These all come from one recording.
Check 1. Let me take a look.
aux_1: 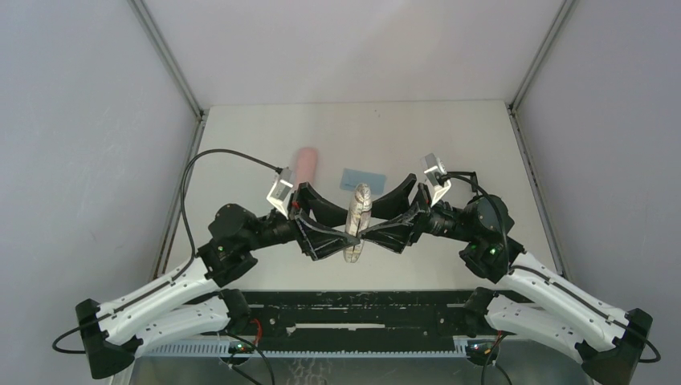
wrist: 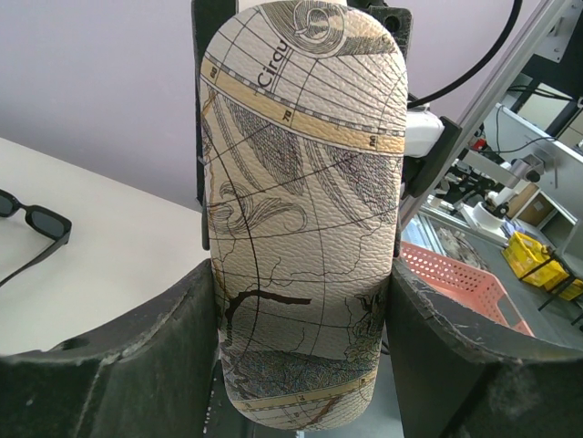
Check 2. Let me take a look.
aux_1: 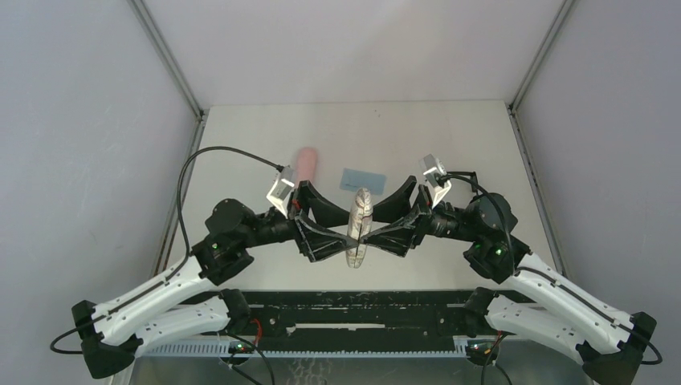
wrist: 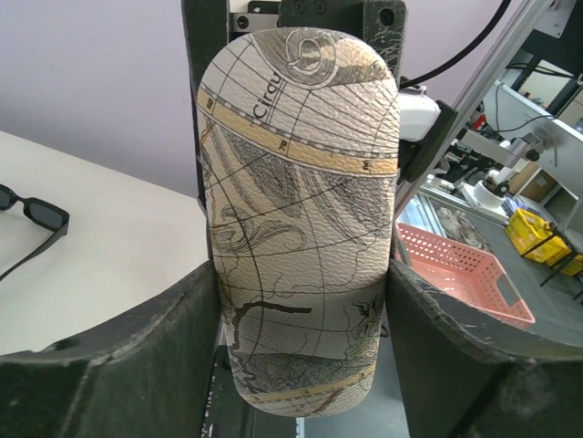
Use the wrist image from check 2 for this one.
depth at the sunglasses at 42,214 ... 57.4 centimeters
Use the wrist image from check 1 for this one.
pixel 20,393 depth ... 4.9 centimeters
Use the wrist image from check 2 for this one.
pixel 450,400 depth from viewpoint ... 7.2 centimeters
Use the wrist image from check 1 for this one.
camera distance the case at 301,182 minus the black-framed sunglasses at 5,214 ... -46.3 centimeters
